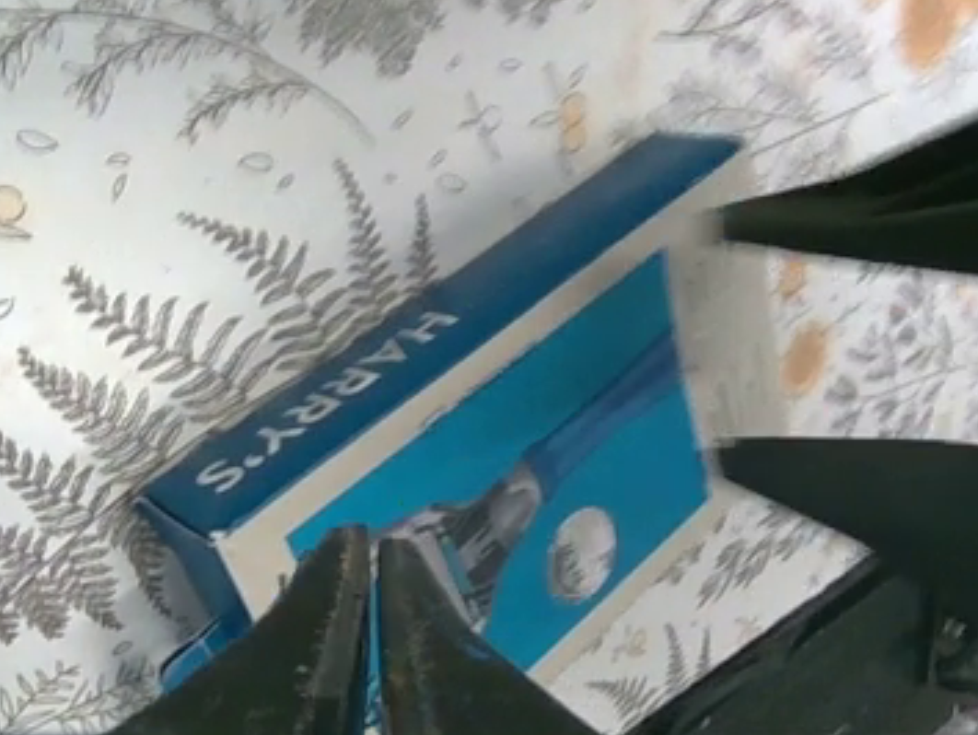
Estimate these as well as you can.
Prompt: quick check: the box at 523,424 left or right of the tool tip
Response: right

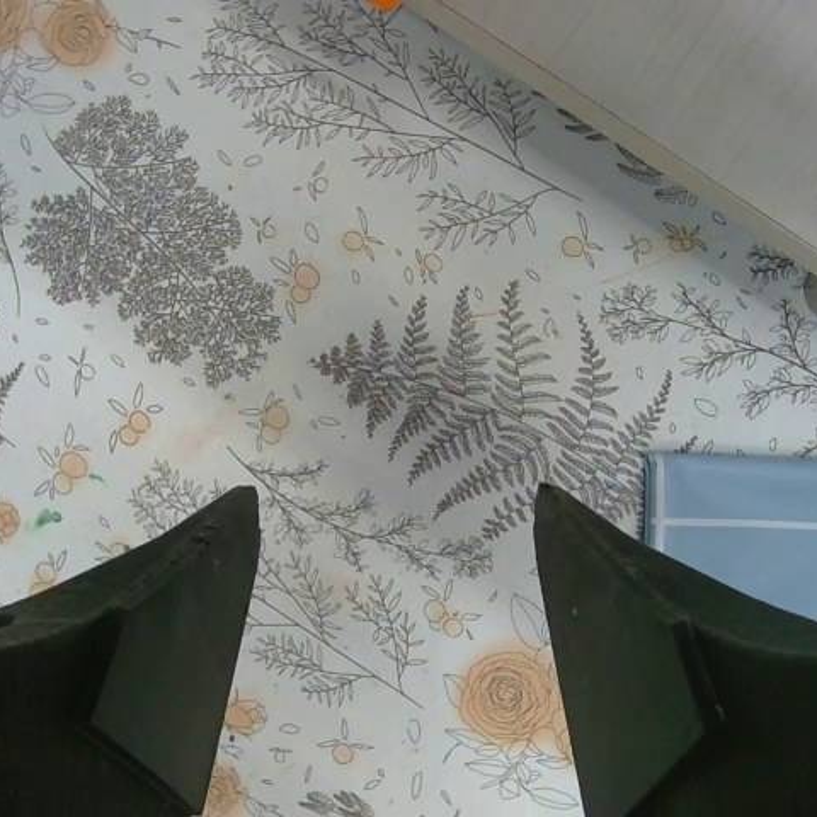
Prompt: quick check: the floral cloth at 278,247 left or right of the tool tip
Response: left

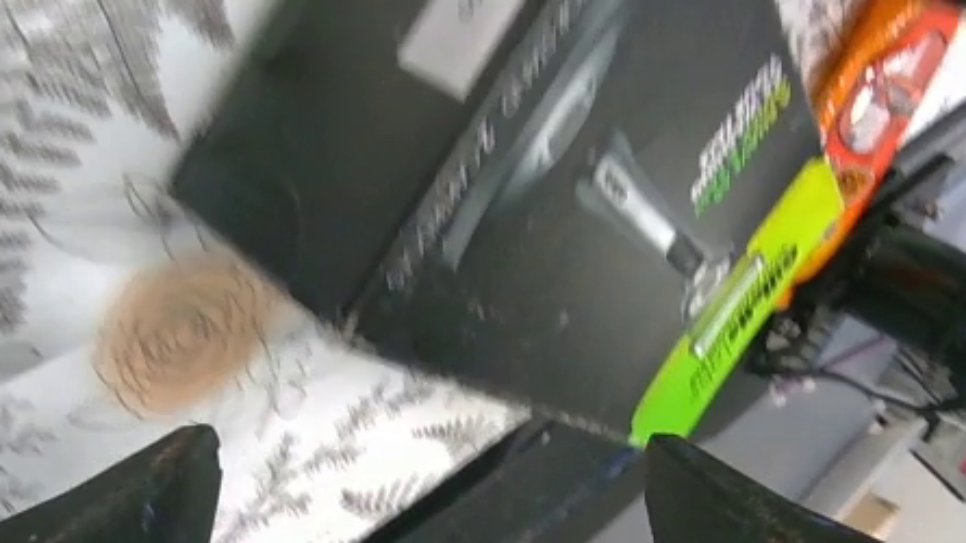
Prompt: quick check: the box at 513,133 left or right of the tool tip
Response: right

